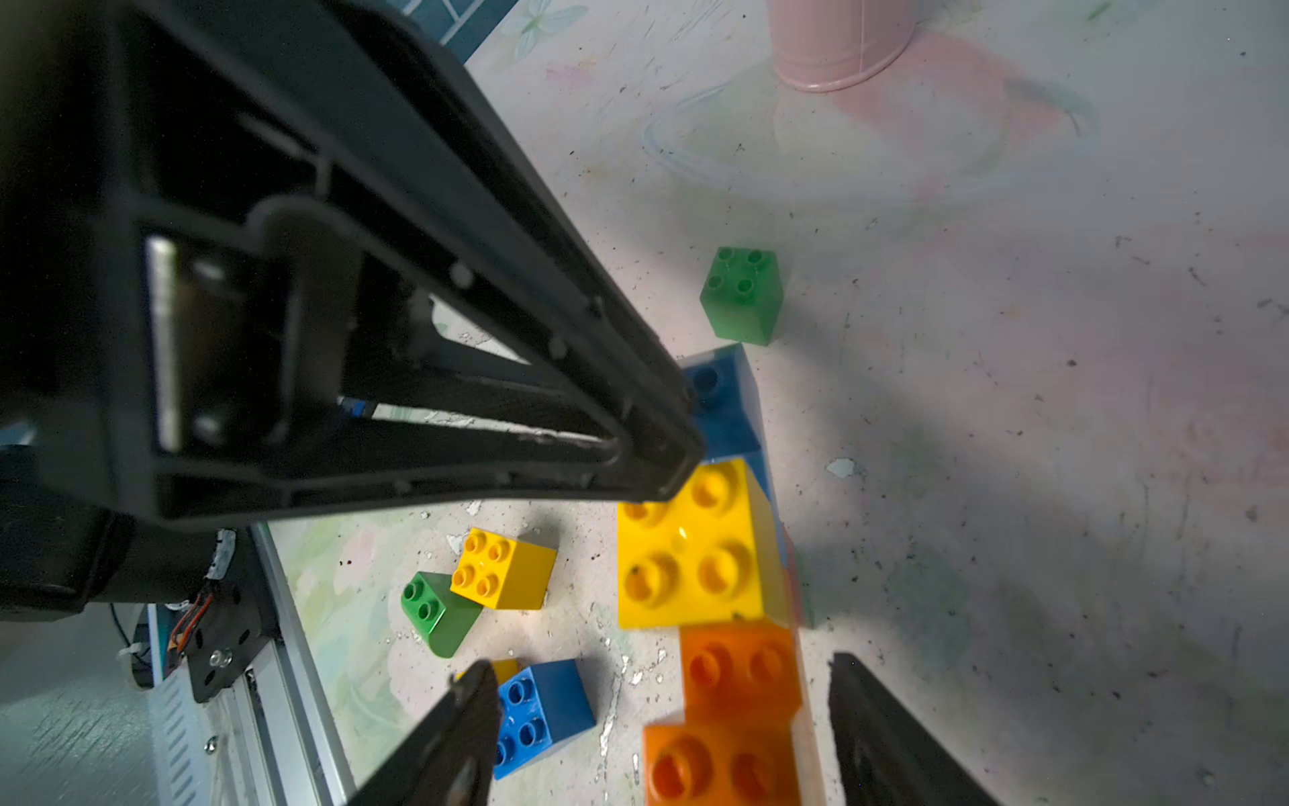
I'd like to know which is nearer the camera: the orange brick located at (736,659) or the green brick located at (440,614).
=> The orange brick is in front.
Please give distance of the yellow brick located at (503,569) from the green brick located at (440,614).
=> My estimate is 0.05 m.
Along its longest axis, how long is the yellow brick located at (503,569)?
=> 0.05 m or so.
